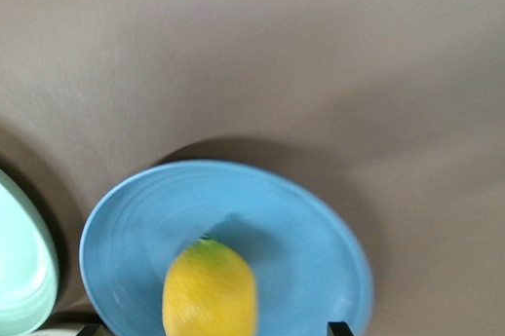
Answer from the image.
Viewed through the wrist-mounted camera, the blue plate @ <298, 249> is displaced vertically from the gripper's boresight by 1.0 centimeters up.
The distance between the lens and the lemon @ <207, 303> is 23.4 centimeters.
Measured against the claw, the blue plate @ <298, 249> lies right.
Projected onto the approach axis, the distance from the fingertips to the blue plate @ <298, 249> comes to 9.5 centimeters.
